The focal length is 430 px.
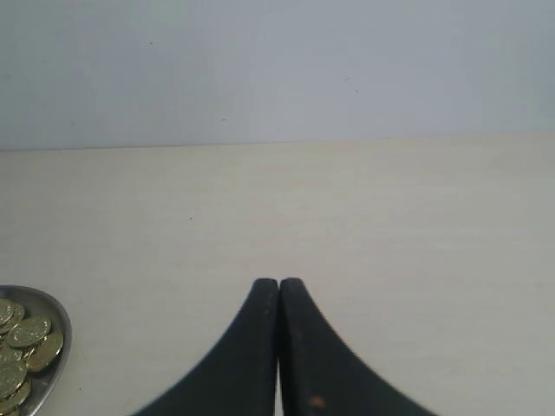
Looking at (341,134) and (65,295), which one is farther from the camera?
(341,134)

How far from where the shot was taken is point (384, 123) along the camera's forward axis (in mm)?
647

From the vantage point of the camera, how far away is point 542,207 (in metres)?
0.48

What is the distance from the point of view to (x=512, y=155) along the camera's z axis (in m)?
0.59

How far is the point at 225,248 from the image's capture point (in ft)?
1.48

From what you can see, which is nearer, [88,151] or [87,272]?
[87,272]

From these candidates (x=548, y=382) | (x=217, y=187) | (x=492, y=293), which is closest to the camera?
(x=548, y=382)

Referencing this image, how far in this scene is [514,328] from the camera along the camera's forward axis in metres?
0.34

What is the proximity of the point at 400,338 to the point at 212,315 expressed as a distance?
0.16 meters

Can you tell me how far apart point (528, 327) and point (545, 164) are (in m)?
0.30

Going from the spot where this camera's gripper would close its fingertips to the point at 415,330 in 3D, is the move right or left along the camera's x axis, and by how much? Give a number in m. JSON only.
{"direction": "right", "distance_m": 0.111}

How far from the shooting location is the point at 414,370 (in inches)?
12.49

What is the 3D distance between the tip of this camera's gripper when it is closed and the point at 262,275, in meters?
0.30

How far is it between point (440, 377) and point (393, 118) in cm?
41.4

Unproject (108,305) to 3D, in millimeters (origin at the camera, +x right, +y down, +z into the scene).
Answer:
(-152, 103, 391)

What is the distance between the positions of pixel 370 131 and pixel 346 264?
296 mm

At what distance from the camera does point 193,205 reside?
1.723ft

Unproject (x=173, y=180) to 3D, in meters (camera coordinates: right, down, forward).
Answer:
(-0.140, -0.016, 0.581)

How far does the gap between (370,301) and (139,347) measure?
0.20 m

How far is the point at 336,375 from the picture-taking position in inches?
2.83

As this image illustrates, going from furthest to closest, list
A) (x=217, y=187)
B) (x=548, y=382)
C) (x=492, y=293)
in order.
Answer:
(x=217, y=187) > (x=492, y=293) > (x=548, y=382)

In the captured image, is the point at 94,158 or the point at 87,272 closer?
the point at 87,272

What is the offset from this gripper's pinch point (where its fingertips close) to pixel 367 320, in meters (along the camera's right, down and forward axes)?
(0.075, 0.073, 0.239)

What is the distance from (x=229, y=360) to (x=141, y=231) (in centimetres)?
43.2

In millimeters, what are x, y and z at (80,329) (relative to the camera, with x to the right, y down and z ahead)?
(-167, 118, 369)

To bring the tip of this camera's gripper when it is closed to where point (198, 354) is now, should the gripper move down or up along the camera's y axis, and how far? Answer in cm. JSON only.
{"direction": "down", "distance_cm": 9.5}

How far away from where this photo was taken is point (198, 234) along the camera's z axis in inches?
18.69
